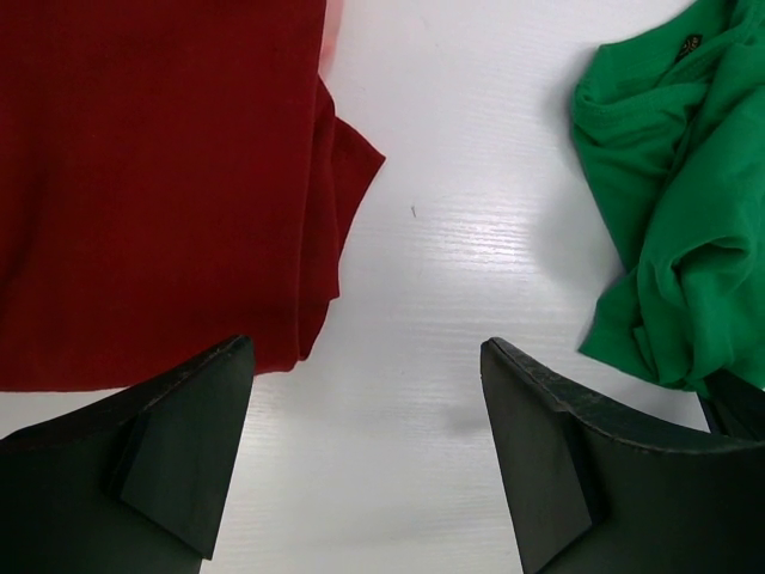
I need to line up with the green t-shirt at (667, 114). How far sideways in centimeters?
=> Right 17 centimetres.
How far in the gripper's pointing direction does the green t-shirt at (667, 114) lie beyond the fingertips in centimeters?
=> Roughly 16 centimetres.
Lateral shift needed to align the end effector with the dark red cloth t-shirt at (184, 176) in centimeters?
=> Left 8 centimetres.
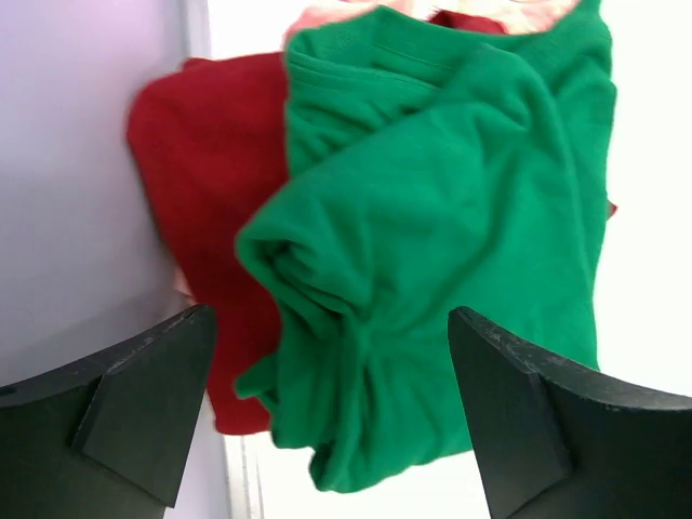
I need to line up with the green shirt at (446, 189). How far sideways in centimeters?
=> Right 4 centimetres.
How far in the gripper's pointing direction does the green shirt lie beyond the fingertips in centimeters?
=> Roughly 5 centimetres.
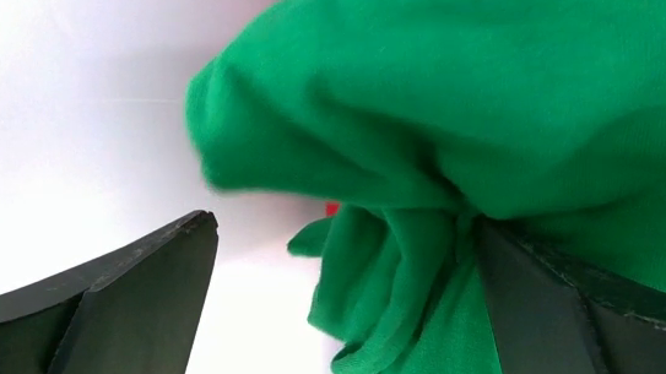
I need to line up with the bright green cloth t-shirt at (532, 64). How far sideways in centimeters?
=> Right 3 centimetres.
